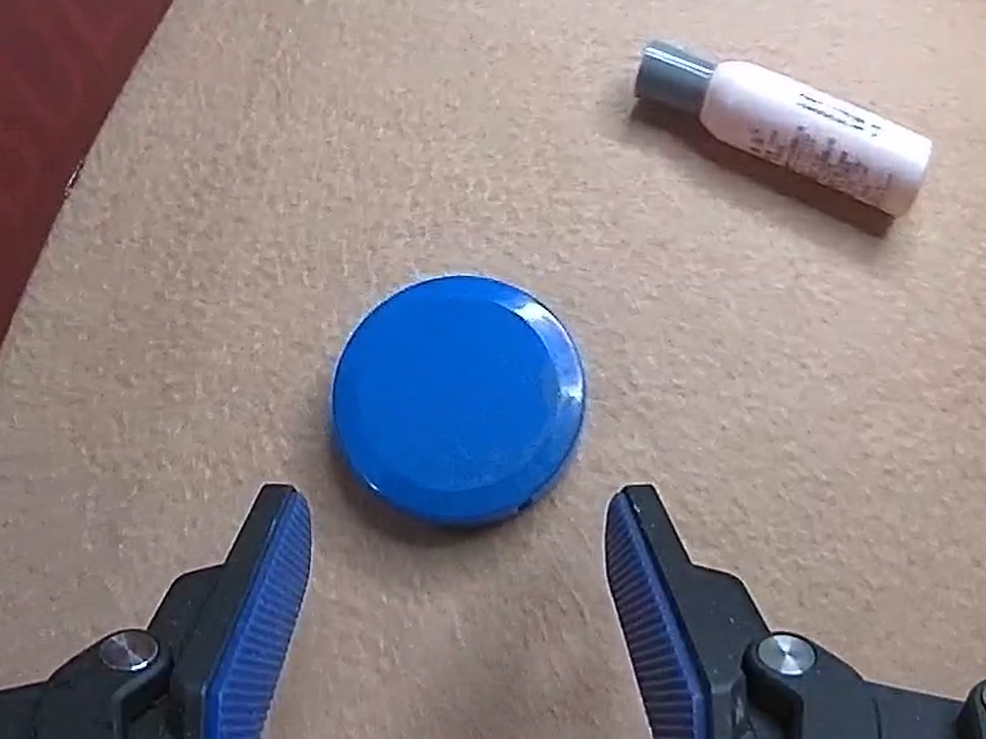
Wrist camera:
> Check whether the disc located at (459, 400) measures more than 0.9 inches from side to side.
yes
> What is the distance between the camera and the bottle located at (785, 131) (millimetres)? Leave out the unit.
159
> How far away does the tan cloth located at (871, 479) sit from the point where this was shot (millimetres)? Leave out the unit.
144
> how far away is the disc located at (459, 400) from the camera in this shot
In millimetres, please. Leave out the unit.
147
